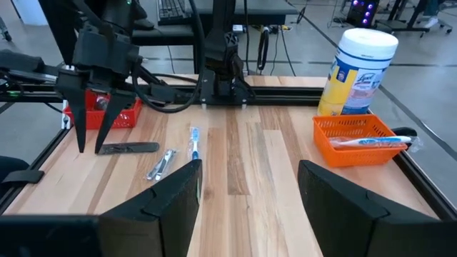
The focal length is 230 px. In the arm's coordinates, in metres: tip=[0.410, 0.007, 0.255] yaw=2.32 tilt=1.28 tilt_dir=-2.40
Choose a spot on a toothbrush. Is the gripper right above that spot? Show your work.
Toothbrush: at (362, 142)
Going straight down, the gripper lands: below the image
Offset right in the image ≈ 0.264 m
Offset up in the image ≈ 0.278 m
Image right, in the arm's axes = (cos(yaw), sin(yaw)) = (cos(2.32), sin(2.32)) = (-0.681, 0.732)
Image up, in the arm's axes = (-sin(yaw), cos(yaw)) = (-0.732, -0.681)
Move = offset right × image right + offset up × image up = 0.264 × (-0.681, 0.732) + 0.278 × (-0.732, -0.681) = (-0.383, 0.004) m
New position = tip + move = (0.410, 0.007) + (-0.383, 0.004) = (0.027, 0.011) m
Length of the move = √((-0.383)² + 0.004²) = 0.383 m
Lined up (within 0.02 m)? 0.383 ≥ 0.02, so no
